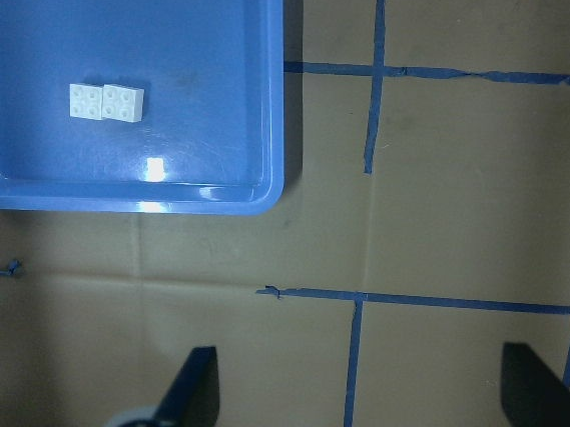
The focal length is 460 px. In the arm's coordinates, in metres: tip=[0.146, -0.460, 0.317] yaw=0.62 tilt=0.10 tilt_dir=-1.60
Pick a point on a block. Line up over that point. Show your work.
Block: at (121, 101)
Going straight down, the gripper lands at: (355, 188)
Offset right in the image ~ -0.226 m
Offset up in the image ~ 0.091 m
Image right, in the arm's axes = (cos(yaw), sin(yaw)) = (cos(0.62), sin(0.62)) = (0.814, 0.581)
Image up, in the arm's axes = (-sin(yaw), cos(yaw)) = (-0.581, 0.814)
Move = offset right * image right + offset up * image up = -0.226 * (0.814, 0.581) + 0.091 * (-0.581, 0.814) = (-0.237, -0.057) m
Goal = tip + move = (0.146, -0.460) + (-0.237, -0.057) = (-0.091, -0.517) m
Length of the move = sqrt((-0.237)**2 + (-0.057)**2) = 0.244 m
Lined up already (within 0.02 m)? 0.244 >= 0.02, so no
